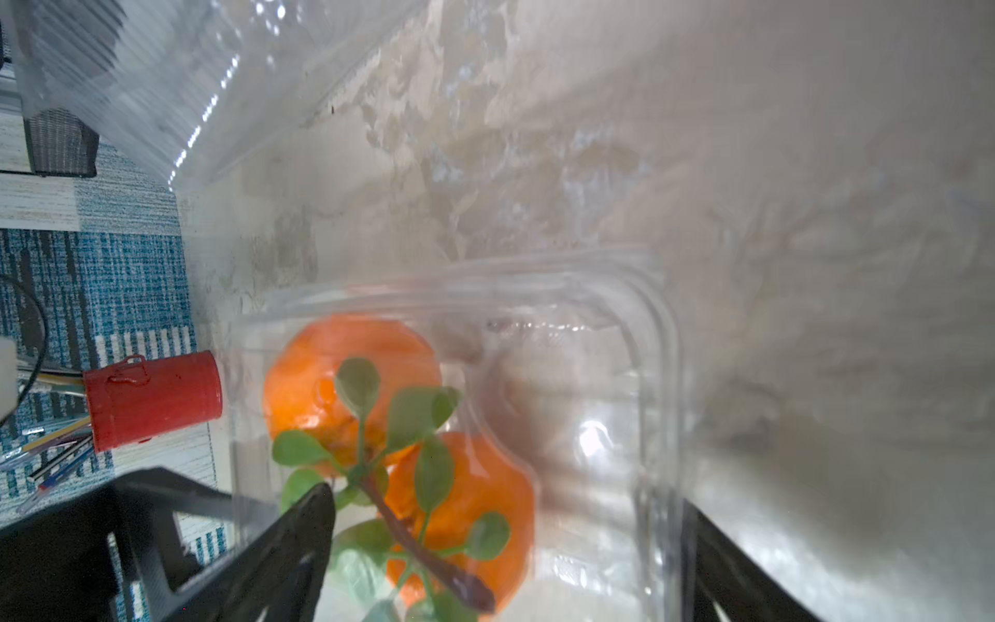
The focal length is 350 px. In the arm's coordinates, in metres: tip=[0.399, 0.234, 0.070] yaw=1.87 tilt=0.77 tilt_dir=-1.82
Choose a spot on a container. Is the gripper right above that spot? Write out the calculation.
Container: pixel (551, 333)
Where the gripper would land: (574, 443)
Gap right in the image ≈ -0.011 m
Gap up in the image ≈ 0.038 m
Image right, in the arm's axes = (cos(yaw), sin(yaw)) = (cos(1.87), sin(1.87)) = (-0.295, 0.956)
Image up, in the arm's axes = (-sin(yaw), cos(yaw)) = (-0.956, -0.295)
Move = gap right · image right + gap up · image up = -0.011 · (-0.295, 0.956) + 0.038 · (-0.956, -0.295) = (-0.033, -0.022) m
New position = tip + move = (0.399, 0.234) + (-0.033, -0.022) = (0.366, 0.212) m
Distance to move = √((-0.033)² + (-0.022)²) = 0.040 m
Lined up (within 0.02 m)? 0.040 ≥ 0.02, so no
